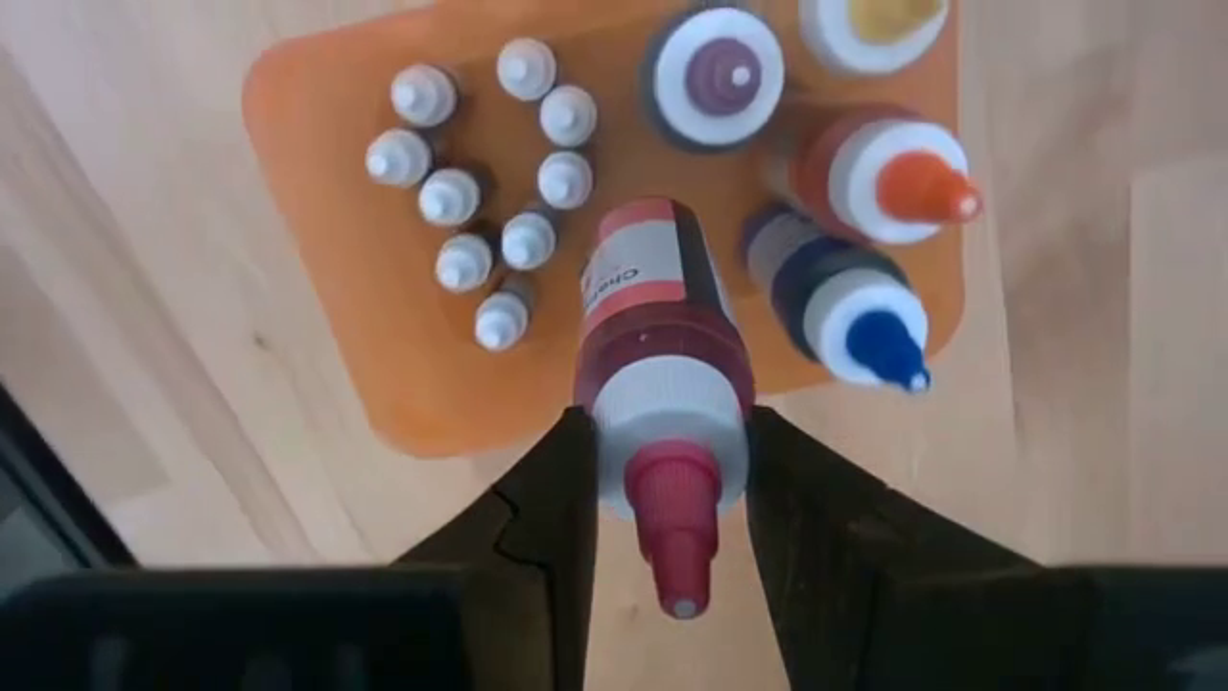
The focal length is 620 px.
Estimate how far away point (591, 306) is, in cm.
12.6
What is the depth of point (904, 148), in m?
0.134
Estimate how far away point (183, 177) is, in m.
0.234
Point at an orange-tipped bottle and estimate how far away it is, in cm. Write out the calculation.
Location: (872, 171)
Edge pixels: (873, 106), (873, 240)
Apparent size = 240 − 106 = 134 px
Real size ≈ 3.2 cm
Depth = focal length × real size / apparent size = 620 × 3.2 / 134 = 14.8 cm
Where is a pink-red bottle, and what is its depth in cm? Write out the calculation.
Location: (662, 371)
Edge pixels: (596, 426), (753, 386)
Apparent size = √((753 − 596)² + (426 − 386)²) = 162 px
Real size ≈ 2.8 cm
Depth = focal length × real size / apparent size = 620 × 2.8 / 162 = 10.7 cm
